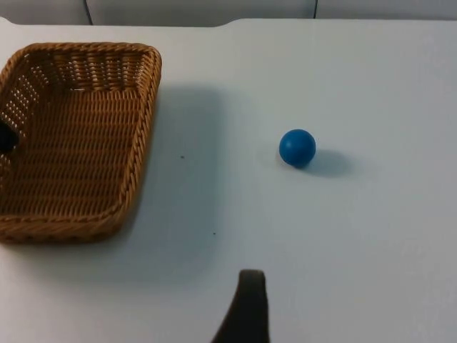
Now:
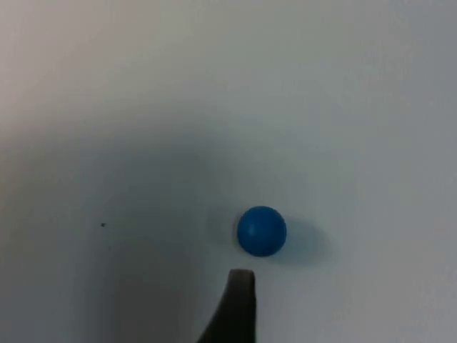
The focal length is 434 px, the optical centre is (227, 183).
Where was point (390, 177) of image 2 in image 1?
[393, 125]
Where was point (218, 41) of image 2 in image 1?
[257, 63]
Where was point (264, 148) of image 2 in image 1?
[296, 114]
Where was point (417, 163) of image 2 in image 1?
[413, 117]
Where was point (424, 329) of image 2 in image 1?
[438, 210]
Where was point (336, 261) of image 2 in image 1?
[359, 172]
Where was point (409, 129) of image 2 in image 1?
[403, 100]
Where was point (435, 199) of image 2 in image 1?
[431, 135]
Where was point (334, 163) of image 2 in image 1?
[349, 119]
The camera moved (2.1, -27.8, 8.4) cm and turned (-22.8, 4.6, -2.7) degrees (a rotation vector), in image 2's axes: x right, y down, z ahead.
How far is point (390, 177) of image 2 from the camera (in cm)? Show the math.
Same point in image 1: (393, 125)
Lens distortion: small
With the camera's turn undone = (393, 125) rotated by (22.8, -4.6, 2.7) degrees = (381, -58)
Parallax in y = -58 - 177 = -235 px
Pixels from centre = -58 - 183 = -241 px
Depth = (focal length * move down - pixels from centre * move ahead) / parallax = (434 * (-27.8) - (-241) * 8.4) / (-235) = (-12065.2 - (-2024.4)) / (-235) = -10040.8 / (-235) = 42.7 cm
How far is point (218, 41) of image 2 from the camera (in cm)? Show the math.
Same point in image 1: (257, 63)
Lens distortion: small
With the camera's turn undone = (257, 63) rotated by (22.8, -4.6, 2.7) degrees = (236, -157)
Parallax in y = -157 - 41 = -198 px
Pixels from centre = -157 - 183 = -340 px
Depth = (focal length * move down - pixels from centre * move ahead) / parallax = (434 * (-27.8) - (-340) * 8.4) / (-198) = (-12065.2 - (-2856)) / (-198) = -9209.2 / (-198) = 46.5 cm
